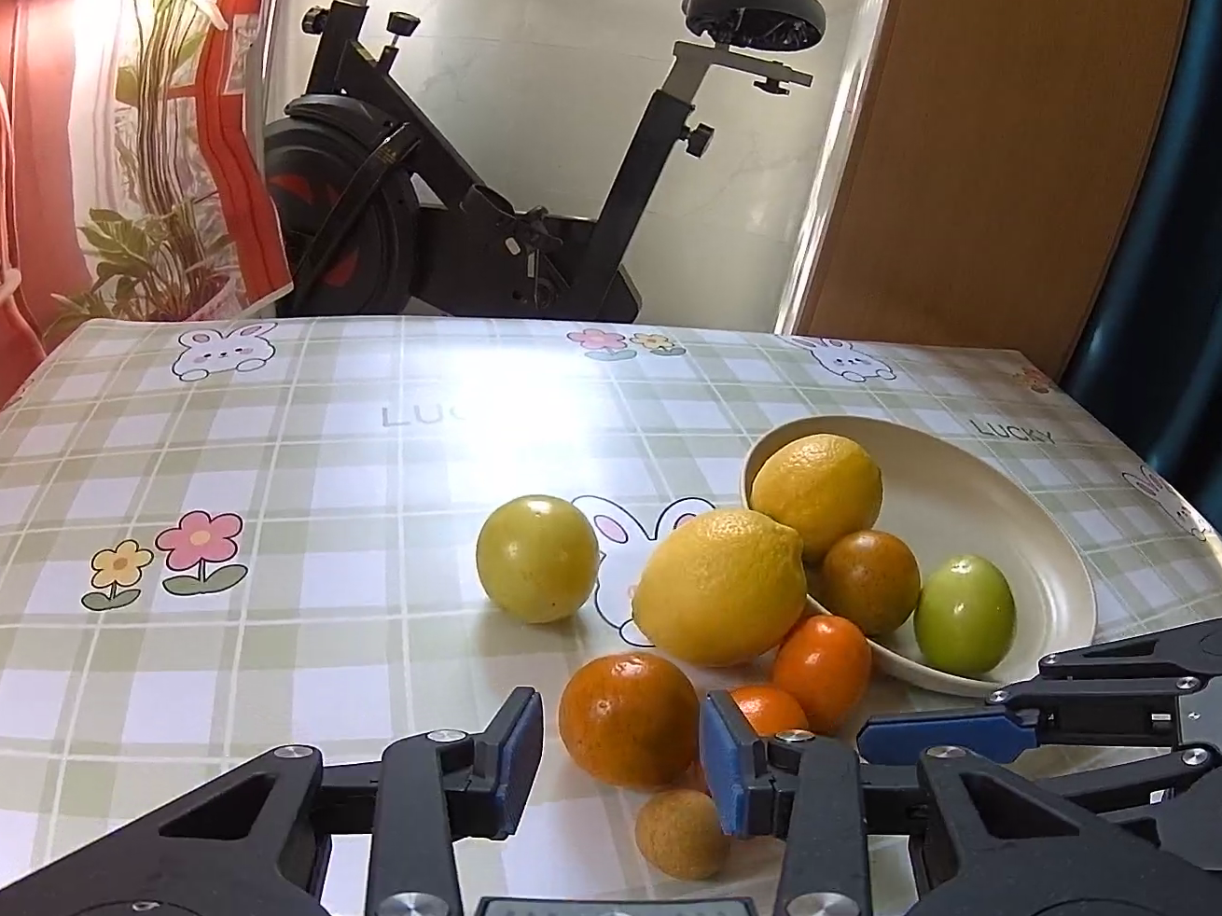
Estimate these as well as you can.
If a gradient fades the image to black at its bottom edge, which of the green fruit near column 535, row 548 or the orange near column 629, row 712 would be dimmed more? the orange
If this photo were rotated a quarter turn clockwise, would the green fruit near column 535, row 548 end up above or below the lemon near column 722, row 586? above
If the green fruit near column 535, row 548 stays put and the lemon is nudged sideways toward it, is the lemon nudged right or left? left
If a waterline drawn on the image rose steadily from its bottom edge, which of the orange near column 629, row 712 or the green fruit near column 535, row 548 would it reach last? the green fruit
